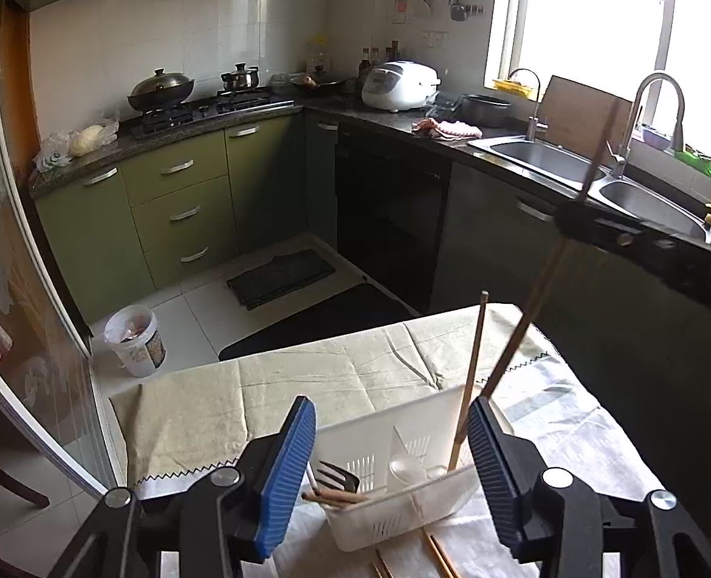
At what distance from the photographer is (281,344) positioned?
1.485m

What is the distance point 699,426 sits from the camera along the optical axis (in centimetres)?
61.6

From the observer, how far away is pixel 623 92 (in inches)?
40.37

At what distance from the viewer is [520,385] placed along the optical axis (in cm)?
45.7

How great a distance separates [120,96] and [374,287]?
1.657 meters

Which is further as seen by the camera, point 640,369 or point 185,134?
point 185,134

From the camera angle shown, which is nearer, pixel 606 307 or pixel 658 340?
pixel 658 340

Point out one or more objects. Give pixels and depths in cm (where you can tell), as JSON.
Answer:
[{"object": "black fork", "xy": [335, 473], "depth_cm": 22.3}, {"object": "white slotted utensil basket", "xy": [393, 451], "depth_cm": 27.4}, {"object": "stove", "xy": [199, 110], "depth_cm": 153.2}, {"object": "chopstick", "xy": [539, 287]}, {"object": "double sink", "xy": [550, 157], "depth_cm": 114.6}, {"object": "cloth-covered table", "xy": [271, 391], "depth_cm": 45.4}]

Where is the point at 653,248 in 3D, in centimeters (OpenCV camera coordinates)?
(9.7, -1.5, 9.4)

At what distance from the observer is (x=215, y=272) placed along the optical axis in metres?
1.802

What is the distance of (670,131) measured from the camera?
0.935m

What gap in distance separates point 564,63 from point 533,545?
67.25 inches

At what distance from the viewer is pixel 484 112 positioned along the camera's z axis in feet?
4.296

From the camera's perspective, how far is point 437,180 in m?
1.145

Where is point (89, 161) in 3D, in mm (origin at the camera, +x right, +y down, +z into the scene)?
(-1065, -519, 1145)

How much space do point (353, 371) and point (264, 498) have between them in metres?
0.411

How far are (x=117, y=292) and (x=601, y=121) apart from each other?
2.121 meters

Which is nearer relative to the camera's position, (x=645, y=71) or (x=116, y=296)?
(x=645, y=71)
